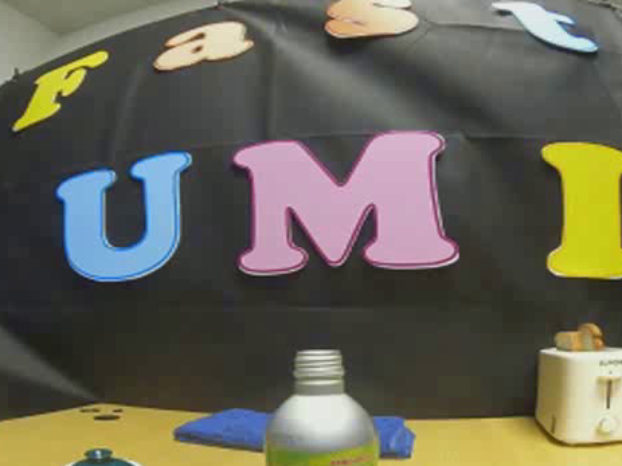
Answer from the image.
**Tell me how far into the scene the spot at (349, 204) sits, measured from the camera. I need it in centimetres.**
Looks like 74.7 centimetres.

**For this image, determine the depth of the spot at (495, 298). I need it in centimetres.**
Approximately 66.9 centimetres.

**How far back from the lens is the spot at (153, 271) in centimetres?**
Depth: 80.1 centimetres.

